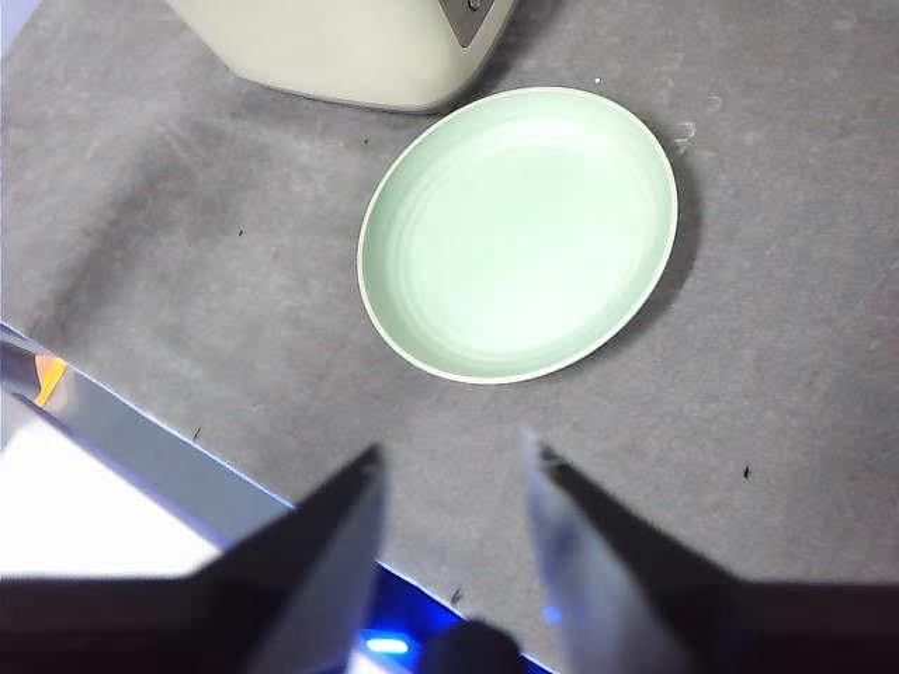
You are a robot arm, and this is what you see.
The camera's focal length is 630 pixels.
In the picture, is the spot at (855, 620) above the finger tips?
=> No.
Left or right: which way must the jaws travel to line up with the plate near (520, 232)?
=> Pretty sure it's right.
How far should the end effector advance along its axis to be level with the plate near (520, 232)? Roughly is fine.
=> 27 centimeters along the approach axis.
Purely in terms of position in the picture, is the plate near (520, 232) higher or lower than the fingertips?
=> In the picture, the plate near (520, 232) appears higher than the fingertips.
